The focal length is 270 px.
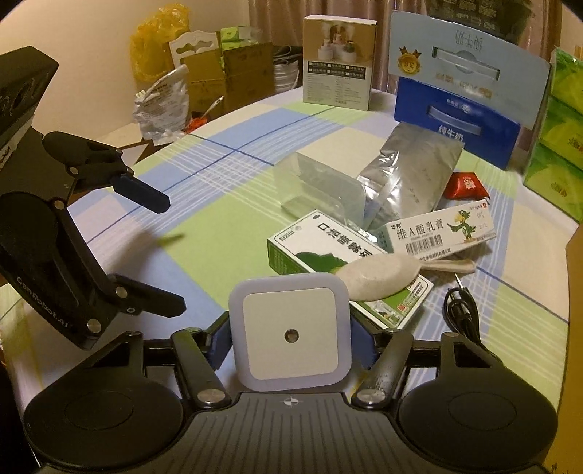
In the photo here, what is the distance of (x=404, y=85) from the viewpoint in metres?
0.385

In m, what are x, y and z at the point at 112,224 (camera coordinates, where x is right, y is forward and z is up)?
(-0.207, 0.269, 0.033)

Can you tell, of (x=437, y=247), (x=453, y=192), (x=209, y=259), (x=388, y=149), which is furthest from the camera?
(x=453, y=192)

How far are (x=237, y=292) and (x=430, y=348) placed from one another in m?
0.088

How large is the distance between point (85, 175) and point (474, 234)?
1.048 feet

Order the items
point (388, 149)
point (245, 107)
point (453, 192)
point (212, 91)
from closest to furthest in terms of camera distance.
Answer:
1. point (388, 149)
2. point (453, 192)
3. point (245, 107)
4. point (212, 91)

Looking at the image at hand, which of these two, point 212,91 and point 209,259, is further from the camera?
point 212,91

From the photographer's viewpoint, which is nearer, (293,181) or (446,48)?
(293,181)

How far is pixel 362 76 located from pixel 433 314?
1.435ft

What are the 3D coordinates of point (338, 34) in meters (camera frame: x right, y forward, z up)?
(0.086, 0.367, 0.389)

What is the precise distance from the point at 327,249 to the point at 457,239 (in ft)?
0.387

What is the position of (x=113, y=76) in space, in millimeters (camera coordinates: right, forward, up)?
(-995, 1054, 994)

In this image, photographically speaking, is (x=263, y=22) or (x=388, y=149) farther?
(x=263, y=22)

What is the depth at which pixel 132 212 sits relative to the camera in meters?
0.282

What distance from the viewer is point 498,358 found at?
14.4cm

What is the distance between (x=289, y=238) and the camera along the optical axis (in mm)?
204

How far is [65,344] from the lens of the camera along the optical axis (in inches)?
6.73

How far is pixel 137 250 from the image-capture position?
24.1 cm

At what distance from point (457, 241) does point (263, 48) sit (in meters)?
1.320

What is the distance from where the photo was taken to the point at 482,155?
0.355 metres

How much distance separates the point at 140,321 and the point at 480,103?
52.7 centimetres

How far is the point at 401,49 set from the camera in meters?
0.339

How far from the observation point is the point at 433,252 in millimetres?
200
